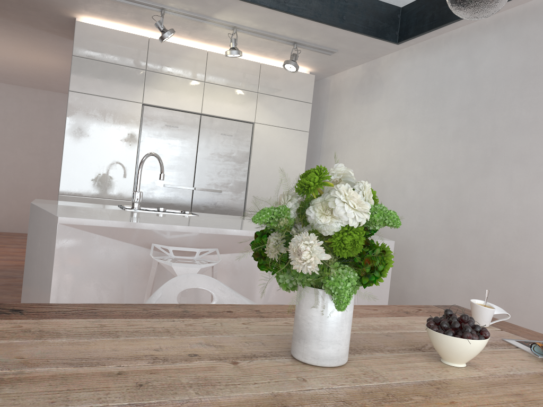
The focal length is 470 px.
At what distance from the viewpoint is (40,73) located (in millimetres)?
6841

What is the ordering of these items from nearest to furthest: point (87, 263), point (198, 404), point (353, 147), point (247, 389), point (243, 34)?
point (198, 404) → point (247, 389) → point (87, 263) → point (243, 34) → point (353, 147)

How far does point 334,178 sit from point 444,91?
2.95 metres

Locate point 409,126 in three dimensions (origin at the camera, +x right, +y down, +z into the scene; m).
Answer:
(1.17, -0.65, 3.97)

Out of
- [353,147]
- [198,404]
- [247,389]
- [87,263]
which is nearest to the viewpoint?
[198,404]

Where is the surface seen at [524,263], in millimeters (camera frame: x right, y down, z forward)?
(1547, 368, 2879)

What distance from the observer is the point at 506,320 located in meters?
2.96

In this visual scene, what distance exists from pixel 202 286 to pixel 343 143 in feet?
10.4

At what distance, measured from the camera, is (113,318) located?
121cm

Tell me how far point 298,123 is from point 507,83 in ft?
7.55

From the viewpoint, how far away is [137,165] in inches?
175

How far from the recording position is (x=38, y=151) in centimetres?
817

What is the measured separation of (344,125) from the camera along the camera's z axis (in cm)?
492

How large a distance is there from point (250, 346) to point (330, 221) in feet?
1.22

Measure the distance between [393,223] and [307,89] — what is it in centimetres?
426

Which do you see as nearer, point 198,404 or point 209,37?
point 198,404

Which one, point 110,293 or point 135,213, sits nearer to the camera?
point 110,293

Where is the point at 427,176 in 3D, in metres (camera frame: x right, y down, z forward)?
(1.23, -0.21, 3.72)

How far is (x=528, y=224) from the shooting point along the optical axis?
9.42 ft

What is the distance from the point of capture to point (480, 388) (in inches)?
39.0

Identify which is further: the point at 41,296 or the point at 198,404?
the point at 41,296

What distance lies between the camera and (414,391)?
36.7 inches

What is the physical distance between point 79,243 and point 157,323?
145 cm
